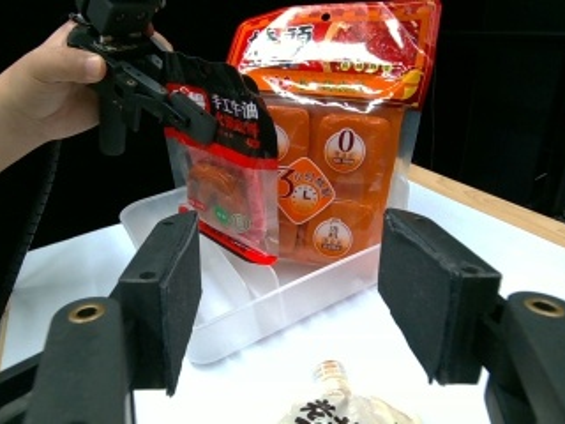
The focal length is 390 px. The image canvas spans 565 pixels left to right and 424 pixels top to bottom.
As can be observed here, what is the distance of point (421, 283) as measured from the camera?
8.3cm

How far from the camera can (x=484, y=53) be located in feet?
4.615

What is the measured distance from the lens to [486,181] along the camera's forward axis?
1.603m

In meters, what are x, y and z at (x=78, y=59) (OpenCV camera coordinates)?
(-0.144, -0.108, 0.262)

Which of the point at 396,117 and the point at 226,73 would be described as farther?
the point at 396,117

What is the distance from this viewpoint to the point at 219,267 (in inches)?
15.76

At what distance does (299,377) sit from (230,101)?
201mm

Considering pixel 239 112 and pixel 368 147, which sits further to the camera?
pixel 368 147

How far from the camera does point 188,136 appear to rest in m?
0.288

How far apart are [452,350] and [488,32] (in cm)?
130.3

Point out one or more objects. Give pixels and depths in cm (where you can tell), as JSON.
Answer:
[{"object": "big orange bag", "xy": [345, 133], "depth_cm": 33.4}, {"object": "clear plastic tub", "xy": [301, 283]}]

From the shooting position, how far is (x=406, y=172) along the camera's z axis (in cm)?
34.2

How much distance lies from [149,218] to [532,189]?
62.37 inches

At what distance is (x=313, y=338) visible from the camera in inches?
12.28

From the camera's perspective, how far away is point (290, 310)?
30.9 centimetres

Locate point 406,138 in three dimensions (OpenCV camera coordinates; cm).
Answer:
(10.5, -6.2, 33.3)

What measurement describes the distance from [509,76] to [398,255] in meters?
1.587

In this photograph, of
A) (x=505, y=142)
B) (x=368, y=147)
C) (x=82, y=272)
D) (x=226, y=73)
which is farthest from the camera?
(x=505, y=142)
